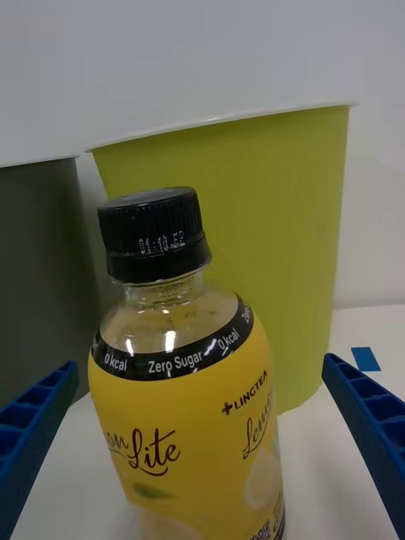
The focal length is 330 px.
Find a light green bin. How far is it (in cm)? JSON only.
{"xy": [254, 253], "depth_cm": 21.2}
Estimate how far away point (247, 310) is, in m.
0.11
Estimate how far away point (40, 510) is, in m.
0.23
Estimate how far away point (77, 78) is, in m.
0.35
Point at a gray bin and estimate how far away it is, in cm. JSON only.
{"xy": [38, 270], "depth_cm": 28.0}
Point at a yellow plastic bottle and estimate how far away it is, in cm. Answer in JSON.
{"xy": [190, 405], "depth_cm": 8.6}
